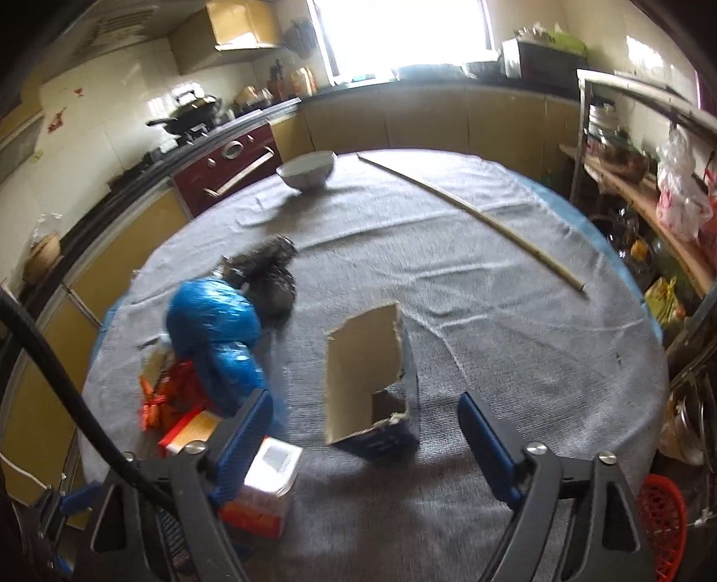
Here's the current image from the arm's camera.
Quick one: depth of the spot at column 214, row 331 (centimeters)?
Looks like 16.3 cm.
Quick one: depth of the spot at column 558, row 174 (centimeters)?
Looks like 102.8 cm.
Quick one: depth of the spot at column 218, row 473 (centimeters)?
Looks like 6.2 cm.
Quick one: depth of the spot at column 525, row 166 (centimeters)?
Looks like 110.2 cm.
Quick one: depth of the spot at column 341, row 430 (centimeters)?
Looks like 12.6 cm.
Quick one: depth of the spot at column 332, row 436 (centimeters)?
Looks like 11.7 cm.
